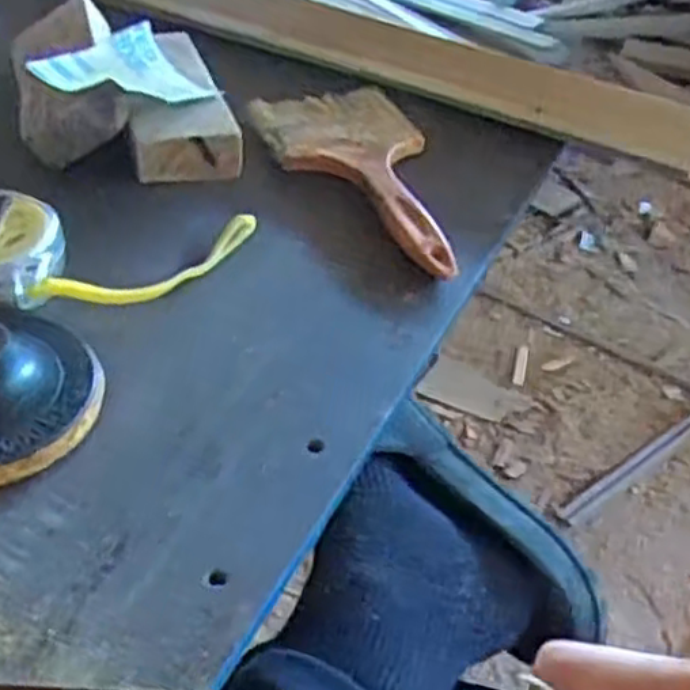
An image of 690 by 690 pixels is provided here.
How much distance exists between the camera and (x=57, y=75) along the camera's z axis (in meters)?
0.447

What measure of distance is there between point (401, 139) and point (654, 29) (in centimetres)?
206.1

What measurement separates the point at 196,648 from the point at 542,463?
116.4cm

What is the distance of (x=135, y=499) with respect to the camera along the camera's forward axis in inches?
12.95

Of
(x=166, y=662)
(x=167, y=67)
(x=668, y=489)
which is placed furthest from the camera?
(x=668, y=489)

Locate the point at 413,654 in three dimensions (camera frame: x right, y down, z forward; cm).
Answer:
(3.6, 16.2, 47.7)

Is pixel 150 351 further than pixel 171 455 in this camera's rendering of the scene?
Yes

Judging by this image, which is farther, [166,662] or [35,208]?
[35,208]

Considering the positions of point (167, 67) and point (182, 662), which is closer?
point (182, 662)

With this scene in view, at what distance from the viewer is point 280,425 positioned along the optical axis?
1.200 feet

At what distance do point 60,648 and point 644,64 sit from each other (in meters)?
2.303

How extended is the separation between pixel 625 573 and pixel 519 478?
0.204 m

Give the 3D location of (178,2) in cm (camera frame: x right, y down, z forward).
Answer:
(-12.1, -24.9, 64.7)

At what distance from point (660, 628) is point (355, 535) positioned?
822 millimetres

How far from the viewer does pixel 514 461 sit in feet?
4.597

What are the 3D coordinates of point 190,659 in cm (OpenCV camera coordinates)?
(-4.8, 9.8, 28.5)

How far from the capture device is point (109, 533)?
1.042 feet

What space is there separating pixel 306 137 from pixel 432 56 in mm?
126

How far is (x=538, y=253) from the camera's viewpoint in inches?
72.61

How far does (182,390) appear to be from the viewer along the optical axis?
14.64 inches

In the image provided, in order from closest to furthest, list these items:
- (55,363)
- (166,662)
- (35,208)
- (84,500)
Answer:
(166,662)
(84,500)
(55,363)
(35,208)

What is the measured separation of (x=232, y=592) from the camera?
1.000 feet

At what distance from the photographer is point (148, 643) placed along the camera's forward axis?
0.943 ft
